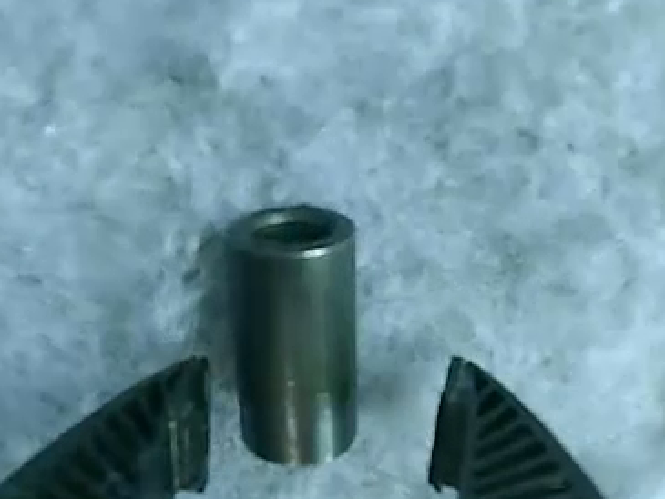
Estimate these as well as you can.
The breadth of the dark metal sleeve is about 18 millimeters.
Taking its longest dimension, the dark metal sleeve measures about 39 millimeters.
